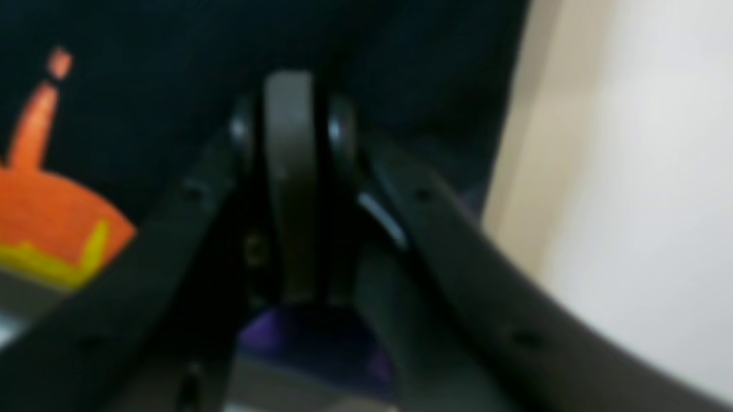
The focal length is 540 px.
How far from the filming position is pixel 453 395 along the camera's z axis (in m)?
0.07

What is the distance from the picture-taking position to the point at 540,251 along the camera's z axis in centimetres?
14.8

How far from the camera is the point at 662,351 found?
14.3 cm

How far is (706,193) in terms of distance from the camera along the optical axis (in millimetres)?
149

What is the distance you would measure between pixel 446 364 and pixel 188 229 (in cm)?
3.9

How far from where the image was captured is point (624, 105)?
0.15m

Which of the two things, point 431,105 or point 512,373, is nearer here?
point 512,373

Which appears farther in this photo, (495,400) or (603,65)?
(603,65)

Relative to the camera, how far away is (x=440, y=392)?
0.07m

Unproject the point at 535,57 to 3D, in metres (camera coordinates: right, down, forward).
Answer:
(0.048, -0.043, 0.156)

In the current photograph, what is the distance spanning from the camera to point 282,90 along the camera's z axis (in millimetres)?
96

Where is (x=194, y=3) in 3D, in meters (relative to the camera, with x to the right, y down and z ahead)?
(-0.047, -0.055, 0.139)

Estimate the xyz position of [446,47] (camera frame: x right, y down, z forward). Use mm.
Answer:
(21, -41, 139)

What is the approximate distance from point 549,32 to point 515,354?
124 mm

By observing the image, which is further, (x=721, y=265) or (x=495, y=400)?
(x=721, y=265)

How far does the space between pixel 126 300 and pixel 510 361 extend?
4.3 cm

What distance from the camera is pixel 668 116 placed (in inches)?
6.01

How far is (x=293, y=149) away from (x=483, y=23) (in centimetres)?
7.6

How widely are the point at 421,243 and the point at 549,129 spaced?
9.4 cm

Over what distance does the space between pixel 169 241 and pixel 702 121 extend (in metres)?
0.14

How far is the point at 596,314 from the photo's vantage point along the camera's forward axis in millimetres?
145
